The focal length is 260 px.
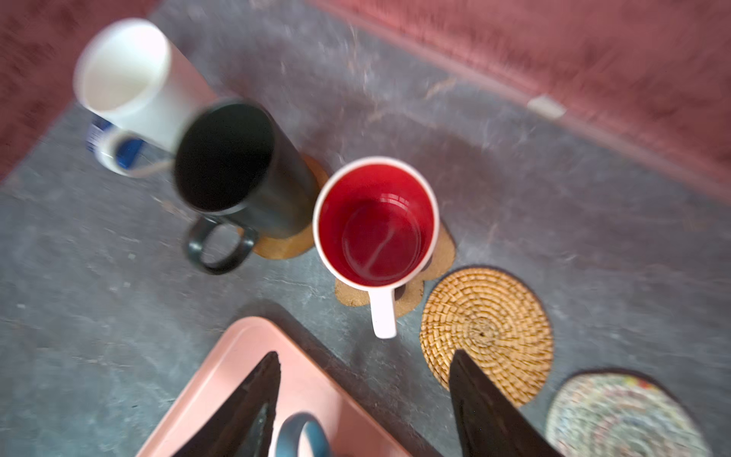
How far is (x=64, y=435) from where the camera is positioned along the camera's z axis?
254 millimetres

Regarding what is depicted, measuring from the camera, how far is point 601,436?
0.192m

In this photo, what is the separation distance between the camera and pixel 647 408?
0.191 meters

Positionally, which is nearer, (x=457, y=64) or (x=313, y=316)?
(x=313, y=316)

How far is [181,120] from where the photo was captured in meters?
0.227

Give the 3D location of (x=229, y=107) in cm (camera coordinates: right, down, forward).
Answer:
(-9.3, -7.5, 18.2)

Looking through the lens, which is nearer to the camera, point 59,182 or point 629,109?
point 629,109

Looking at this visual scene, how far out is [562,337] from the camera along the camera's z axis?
8.43 inches

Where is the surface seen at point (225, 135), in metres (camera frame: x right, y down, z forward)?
(-0.106, -0.064, 0.202)

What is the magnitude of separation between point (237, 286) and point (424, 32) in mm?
343

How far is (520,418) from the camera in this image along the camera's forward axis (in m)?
0.063

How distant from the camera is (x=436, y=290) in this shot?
0.230m

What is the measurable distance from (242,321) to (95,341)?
0.176m

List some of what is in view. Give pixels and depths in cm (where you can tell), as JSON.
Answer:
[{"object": "red-lined white mug", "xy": [376, 221], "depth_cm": 24.8}, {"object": "tan paw coaster", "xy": [350, 294]}, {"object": "black mug", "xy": [225, 158]}]

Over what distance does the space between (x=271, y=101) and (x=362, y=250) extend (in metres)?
0.203

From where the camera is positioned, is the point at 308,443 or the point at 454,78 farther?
the point at 454,78

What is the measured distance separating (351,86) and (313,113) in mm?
53

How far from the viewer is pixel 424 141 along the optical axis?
10.60 inches
